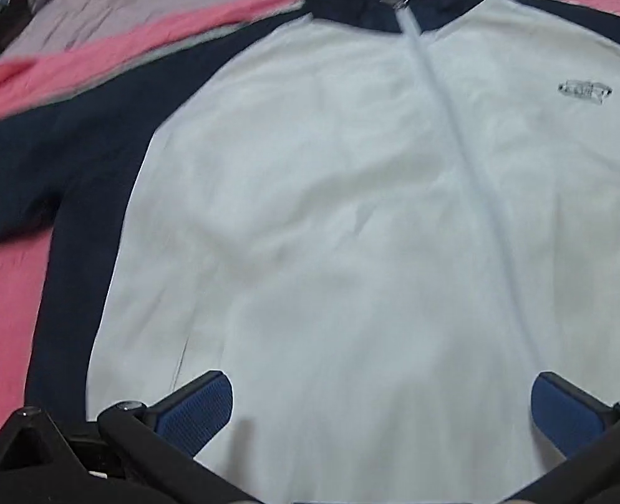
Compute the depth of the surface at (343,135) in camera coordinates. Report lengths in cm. 27.7
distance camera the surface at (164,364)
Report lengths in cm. 19.1
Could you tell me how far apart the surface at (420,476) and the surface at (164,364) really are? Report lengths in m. 0.115
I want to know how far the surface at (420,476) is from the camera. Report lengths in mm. 140
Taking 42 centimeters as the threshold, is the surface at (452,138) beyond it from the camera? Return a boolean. False
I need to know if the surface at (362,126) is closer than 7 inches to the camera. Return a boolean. False
